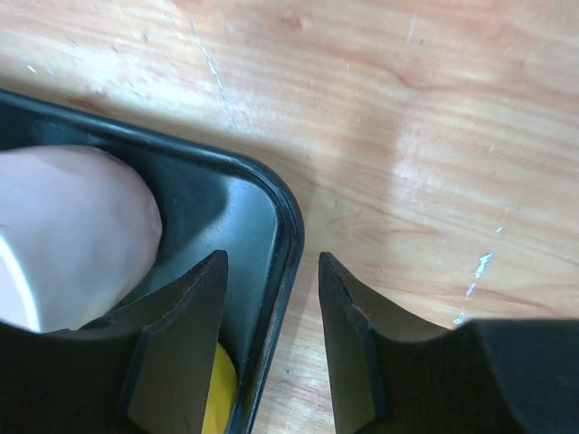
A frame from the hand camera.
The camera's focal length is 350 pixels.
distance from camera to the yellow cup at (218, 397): 19.0 cm.
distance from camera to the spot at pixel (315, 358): 20.4 cm.
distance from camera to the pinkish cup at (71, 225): 12.9 cm.
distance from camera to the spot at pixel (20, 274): 10.8 cm.
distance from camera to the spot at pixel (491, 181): 15.7 cm.
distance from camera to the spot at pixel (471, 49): 14.3 cm.
